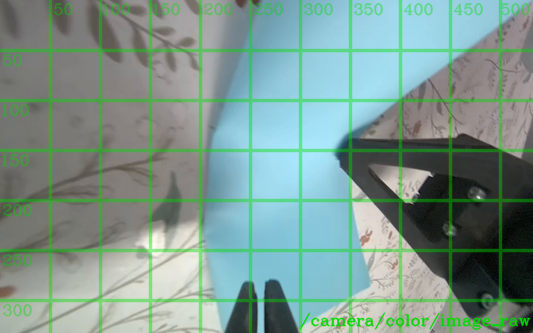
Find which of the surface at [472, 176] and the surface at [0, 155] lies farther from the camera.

That's the surface at [472, 176].

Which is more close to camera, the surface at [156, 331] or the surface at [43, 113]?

Looks like the surface at [43, 113].

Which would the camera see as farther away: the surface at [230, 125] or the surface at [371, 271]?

The more distant is the surface at [371, 271].

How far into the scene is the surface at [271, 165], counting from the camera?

It's roughly 4.7 in from the lens.

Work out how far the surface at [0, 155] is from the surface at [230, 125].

Roughly 2.6 in.

